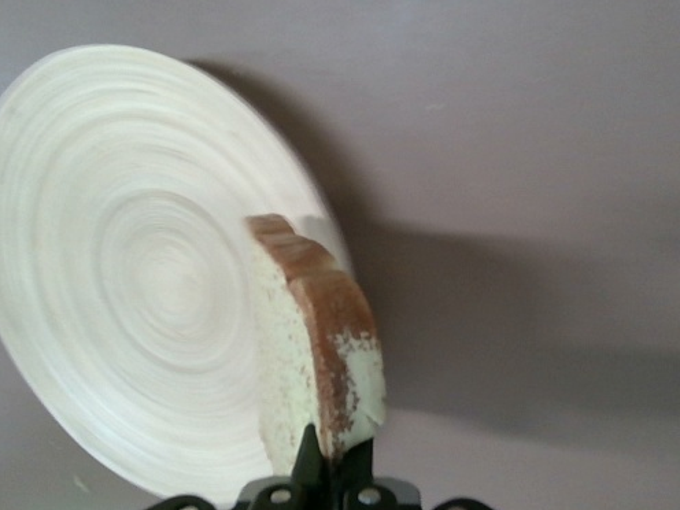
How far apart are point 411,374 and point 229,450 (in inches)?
5.77

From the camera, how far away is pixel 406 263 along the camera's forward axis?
296 millimetres

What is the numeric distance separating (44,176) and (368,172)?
0.762 feet

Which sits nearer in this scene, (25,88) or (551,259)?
(551,259)

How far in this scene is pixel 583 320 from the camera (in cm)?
25.9

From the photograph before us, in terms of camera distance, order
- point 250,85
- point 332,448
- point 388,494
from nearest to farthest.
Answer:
1. point 388,494
2. point 332,448
3. point 250,85

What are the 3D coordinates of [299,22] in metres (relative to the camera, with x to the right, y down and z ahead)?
(-0.021, -0.126, 0.290)

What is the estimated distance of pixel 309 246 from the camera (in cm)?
19.0

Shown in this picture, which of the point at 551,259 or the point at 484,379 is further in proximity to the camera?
the point at 484,379

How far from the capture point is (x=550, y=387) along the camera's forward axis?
0.28m

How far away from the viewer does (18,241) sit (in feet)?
1.31

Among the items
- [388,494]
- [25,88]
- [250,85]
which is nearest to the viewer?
[388,494]

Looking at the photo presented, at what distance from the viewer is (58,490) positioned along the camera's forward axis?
1.669 ft

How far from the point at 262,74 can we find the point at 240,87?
1.7cm

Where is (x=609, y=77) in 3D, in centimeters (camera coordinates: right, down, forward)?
(12.0, -7.9, 22.9)

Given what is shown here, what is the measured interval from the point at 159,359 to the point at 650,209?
32.3 centimetres

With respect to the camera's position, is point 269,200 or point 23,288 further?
point 23,288

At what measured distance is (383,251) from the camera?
0.985ft

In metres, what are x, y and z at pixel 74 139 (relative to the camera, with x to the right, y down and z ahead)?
(-0.170, -0.074, 0.353)

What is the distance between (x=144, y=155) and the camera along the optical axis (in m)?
0.34

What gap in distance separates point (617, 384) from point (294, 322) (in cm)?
18.5

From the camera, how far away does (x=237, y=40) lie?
310mm

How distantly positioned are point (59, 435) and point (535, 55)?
488mm
